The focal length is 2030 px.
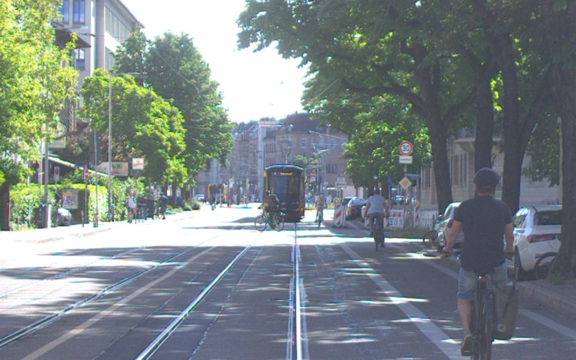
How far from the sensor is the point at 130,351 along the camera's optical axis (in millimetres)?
19725

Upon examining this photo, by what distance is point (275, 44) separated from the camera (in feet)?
221

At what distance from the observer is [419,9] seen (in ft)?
176

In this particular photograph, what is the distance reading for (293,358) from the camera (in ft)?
63.1

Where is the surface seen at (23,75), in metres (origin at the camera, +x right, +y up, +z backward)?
(-8.86, 3.47, -68.16)

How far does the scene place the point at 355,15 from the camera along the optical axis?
61.0 meters

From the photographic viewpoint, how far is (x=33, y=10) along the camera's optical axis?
6849 cm

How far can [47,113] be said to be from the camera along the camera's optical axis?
6860 cm

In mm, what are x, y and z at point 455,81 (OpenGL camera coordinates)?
(5394, 3146, -65209)

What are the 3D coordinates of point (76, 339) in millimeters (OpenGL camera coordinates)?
(-2209, -1657, -21197)

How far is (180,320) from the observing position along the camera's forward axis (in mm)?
24927

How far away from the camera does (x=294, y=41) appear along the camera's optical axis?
2667 inches
